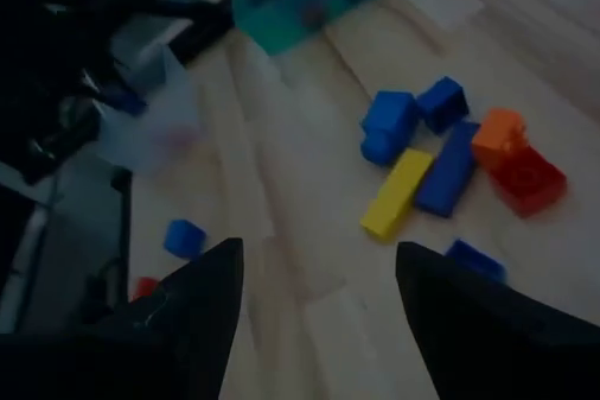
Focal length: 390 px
Input: If I put my fingers on the right side of the yellow block at column 391, row 204, from the camera's view, are they between the yellow block at column 391, row 204 and the red block at column 528, row 181? Format: JSON
Output: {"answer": "yes"}
Input: Is it false that the small blue square block at column 183, row 241 is closer to the camera than the red block at column 528, row 181? Format: JSON
Output: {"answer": "yes"}
Input: If someone denied that the small blue square block at column 183, row 241 is nearer the camera than the red block at column 528, row 181, would they be right or wrong? Format: JSON
Output: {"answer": "right"}
Input: As a shutter curtain closes across the frame starting from the right, which is hidden last, the small blue square block at column 183, row 241 or the red block at column 528, row 181? Format: JSON
Output: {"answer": "the small blue square block"}
Input: Would the yellow block at column 391, row 204 have to shift right in the image to move horizontally toward the small blue square block at column 183, row 241? Format: JSON
Output: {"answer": "no"}
